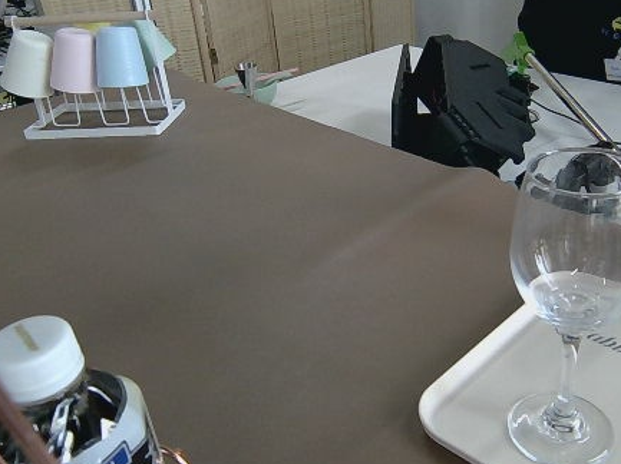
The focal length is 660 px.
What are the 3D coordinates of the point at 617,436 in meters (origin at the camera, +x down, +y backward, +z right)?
(0.137, -0.433, 0.206)

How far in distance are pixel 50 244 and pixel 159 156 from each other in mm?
245

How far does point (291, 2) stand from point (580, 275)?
2.05 meters

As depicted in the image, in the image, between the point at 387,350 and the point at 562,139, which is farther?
the point at 562,139

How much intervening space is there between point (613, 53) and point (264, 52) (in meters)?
1.15

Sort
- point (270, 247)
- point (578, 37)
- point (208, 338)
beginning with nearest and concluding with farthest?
point (208, 338) < point (270, 247) < point (578, 37)

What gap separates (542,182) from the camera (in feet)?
1.20

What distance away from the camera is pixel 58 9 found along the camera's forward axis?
1736mm

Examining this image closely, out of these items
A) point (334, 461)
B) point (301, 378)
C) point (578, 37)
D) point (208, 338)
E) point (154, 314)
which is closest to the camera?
point (334, 461)

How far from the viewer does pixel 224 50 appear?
2.00 metres

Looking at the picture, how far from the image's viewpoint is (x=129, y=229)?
0.78 m

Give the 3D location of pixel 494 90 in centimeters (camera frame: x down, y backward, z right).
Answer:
(-21.3, -98.2, 27.6)

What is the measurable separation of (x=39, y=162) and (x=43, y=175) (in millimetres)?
52

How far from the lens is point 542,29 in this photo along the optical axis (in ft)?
5.04

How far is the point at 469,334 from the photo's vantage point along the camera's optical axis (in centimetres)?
54.5

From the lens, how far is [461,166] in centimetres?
89.2

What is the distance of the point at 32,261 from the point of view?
740mm

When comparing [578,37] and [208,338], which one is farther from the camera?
[578,37]

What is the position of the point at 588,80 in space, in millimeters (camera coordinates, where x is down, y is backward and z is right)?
(-326, -1392, 599)

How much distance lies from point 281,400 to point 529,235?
9.46 inches

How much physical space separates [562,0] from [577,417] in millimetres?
1267

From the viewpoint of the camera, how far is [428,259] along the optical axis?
651 millimetres
